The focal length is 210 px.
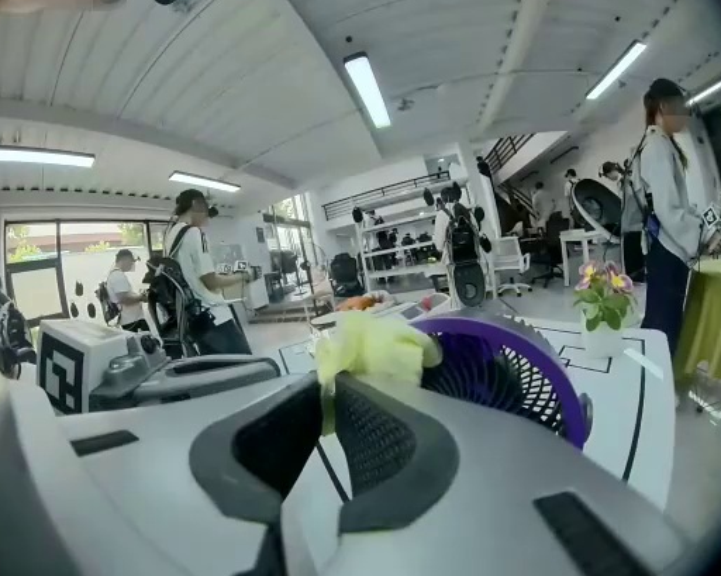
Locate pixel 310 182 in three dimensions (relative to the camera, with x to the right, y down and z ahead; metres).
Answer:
(-0.972, -2.129, 3.866)

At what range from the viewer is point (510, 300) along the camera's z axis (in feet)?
9.151

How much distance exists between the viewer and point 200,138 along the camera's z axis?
1.787 m

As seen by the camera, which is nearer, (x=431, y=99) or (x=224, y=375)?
(x=224, y=375)

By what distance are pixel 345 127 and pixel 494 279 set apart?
3.053 meters

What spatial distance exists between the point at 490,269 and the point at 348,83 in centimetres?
300.7

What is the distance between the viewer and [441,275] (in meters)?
2.450

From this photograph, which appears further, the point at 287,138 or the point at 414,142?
the point at 414,142

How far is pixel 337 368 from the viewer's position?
0.100 meters

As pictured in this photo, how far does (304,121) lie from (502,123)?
3.312 m

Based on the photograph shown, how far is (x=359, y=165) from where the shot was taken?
11.833 feet

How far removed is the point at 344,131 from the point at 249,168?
5.261 feet

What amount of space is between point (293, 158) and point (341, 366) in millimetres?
3791

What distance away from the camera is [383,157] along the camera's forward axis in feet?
11.306

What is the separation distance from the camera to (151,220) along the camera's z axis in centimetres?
283.2

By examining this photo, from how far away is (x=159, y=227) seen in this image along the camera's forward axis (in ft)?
9.851

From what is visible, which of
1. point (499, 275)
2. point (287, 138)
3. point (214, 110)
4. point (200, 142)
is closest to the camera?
point (214, 110)

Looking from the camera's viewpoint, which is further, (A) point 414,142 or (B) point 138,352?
(A) point 414,142

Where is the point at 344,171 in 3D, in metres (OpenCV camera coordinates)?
(-0.267, -2.234, 3.694)

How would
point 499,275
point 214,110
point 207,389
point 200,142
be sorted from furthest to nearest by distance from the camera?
point 499,275, point 200,142, point 214,110, point 207,389

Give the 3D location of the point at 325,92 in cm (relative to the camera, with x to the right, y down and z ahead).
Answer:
(-30.7, -210.7, 172.7)

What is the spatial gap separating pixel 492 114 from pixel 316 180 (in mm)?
3294

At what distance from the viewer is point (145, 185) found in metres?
2.130
